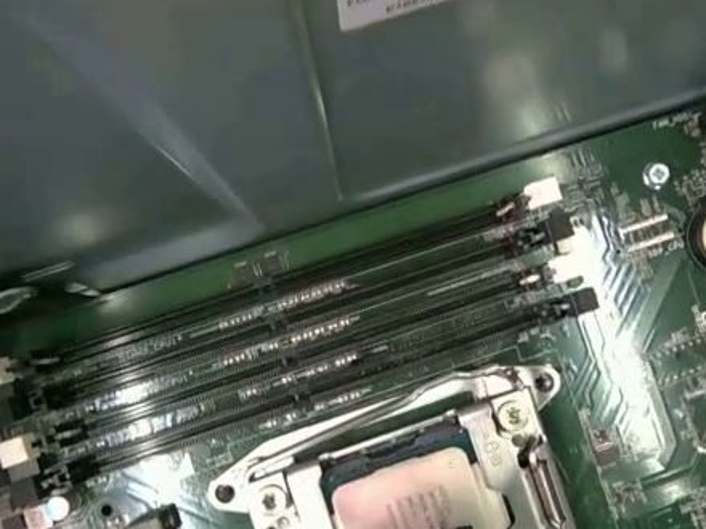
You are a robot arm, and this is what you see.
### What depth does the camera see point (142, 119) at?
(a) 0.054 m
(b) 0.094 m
(b)

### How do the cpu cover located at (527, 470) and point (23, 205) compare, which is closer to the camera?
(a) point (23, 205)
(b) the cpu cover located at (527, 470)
(a)

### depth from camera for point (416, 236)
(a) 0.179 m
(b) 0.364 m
(a)

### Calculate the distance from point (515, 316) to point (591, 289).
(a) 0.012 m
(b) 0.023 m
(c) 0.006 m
(b)

